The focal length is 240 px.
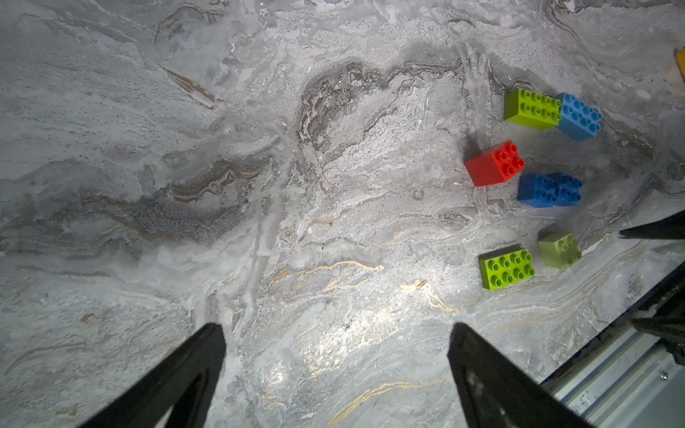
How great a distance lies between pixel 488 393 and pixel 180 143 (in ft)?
0.828

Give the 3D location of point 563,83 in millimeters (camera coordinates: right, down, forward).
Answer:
(318, -156, 337)

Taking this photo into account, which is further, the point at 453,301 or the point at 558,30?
the point at 558,30

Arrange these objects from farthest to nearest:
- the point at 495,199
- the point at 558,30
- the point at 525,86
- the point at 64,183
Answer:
the point at 558,30
the point at 525,86
the point at 495,199
the point at 64,183

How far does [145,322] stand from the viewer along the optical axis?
0.193 metres

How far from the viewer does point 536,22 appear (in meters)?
0.333

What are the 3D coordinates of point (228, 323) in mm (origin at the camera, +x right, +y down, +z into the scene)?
(-95, 98, 208)

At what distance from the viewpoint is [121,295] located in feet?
0.627

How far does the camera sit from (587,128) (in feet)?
1.019

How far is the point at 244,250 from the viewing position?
21.6 centimetres

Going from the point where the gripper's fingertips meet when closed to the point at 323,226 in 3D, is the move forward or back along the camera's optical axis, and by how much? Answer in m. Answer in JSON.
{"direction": "forward", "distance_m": 0.140}

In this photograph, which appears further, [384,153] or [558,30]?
[558,30]

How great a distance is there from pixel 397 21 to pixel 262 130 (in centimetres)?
19.8

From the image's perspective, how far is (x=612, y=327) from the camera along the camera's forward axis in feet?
1.051

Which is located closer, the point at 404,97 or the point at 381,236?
the point at 381,236

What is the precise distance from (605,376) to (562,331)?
3.34 inches

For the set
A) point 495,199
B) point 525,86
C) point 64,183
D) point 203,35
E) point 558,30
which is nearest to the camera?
point 64,183

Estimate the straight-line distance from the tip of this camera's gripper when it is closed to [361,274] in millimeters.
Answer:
148

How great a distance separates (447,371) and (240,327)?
22.0cm

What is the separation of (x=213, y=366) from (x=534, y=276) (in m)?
0.356

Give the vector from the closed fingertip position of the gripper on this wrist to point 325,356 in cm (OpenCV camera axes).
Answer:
(-1.1, 8.6, 13.2)

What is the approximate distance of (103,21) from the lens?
203 mm

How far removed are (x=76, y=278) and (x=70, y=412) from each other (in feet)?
0.299

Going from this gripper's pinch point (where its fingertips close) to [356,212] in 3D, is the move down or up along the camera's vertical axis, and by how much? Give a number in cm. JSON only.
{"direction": "up", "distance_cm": 4.2}

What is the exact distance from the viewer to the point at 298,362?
8.67 inches

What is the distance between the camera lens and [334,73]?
25.1 cm

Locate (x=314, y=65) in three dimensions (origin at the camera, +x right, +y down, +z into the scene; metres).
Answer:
(-0.023, -0.132, 0.246)
